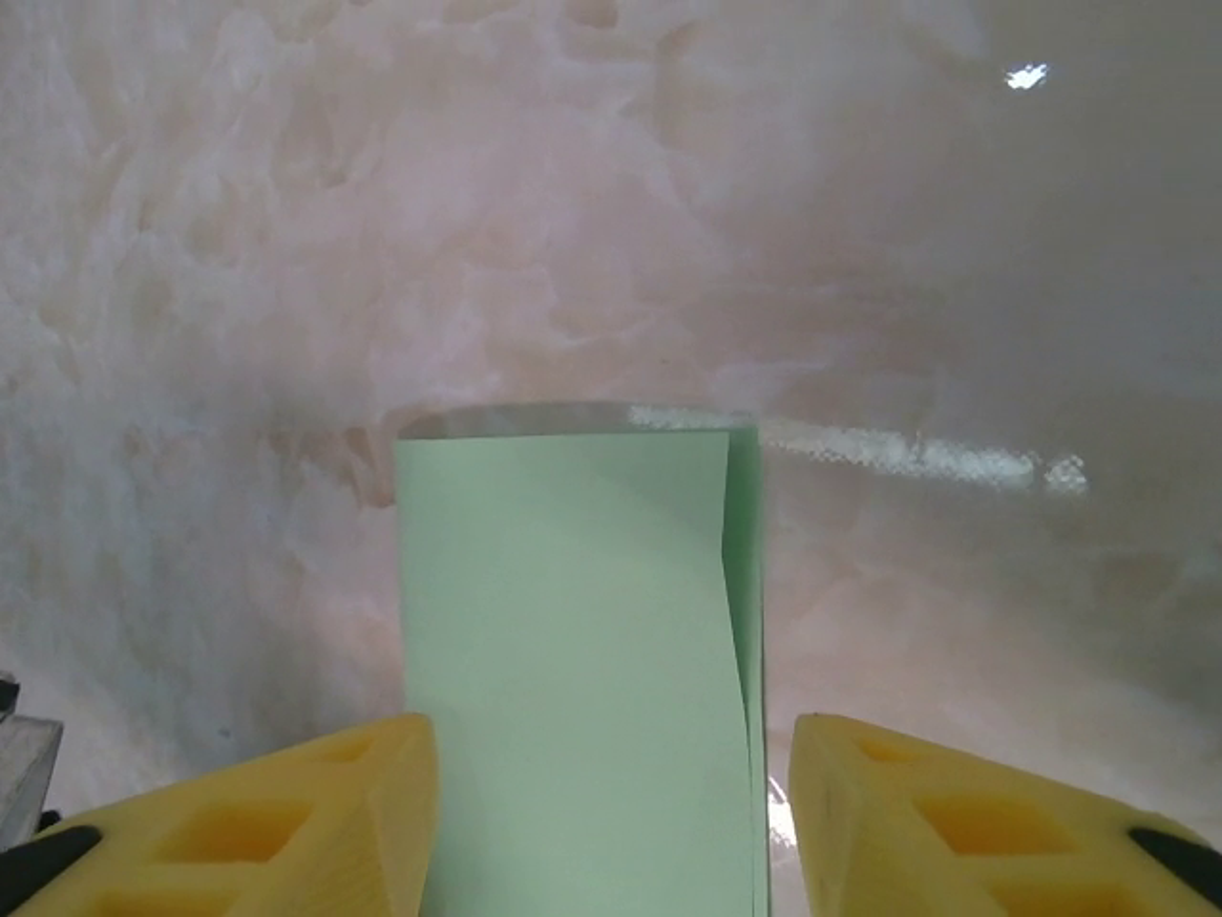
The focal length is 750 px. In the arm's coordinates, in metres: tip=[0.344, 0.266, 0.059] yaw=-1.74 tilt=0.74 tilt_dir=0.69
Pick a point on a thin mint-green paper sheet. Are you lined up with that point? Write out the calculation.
Thin mint-green paper sheet: pixel (579, 572)
Going straight down, the gripper lands at: (771, 665)
Error right in the picture ≈ -0.043 m
Error up in the picture ≈ 0.014 m
Picture right, in the arm's axes = (cos(yaw), sin(yaw)) = (cos(-1.74), sin(-1.74)) = (-0.168, -0.986)
Picture up, in the arm's axes = (-sin(yaw), cos(yaw)) = (0.986, -0.168)
Move = error right × picture right + error up × picture up = -0.043 × (-0.168, -0.986) + 0.014 × (0.986, -0.168) = (0.021, 0.040) m
Goal = tip + move = (0.344, 0.266) + (0.021, 0.040) = (0.365, 0.306) m
Length of the move = √(0.021² + 0.040²) = 0.045 m
Lined up (within 0.02 m)? 0.045 ≥ 0.02, so no
